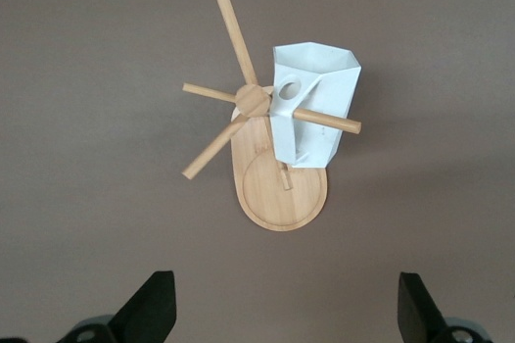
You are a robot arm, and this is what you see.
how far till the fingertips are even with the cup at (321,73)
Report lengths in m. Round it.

0.17 m

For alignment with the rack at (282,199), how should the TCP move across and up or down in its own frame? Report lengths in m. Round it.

Left by 0.03 m, then down by 0.05 m

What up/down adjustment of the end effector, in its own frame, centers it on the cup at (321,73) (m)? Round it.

Up by 0.11 m

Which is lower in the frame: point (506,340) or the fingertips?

Point (506,340)

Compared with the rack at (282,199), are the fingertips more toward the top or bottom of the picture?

Bottom

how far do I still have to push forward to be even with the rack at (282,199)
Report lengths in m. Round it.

0.41 m

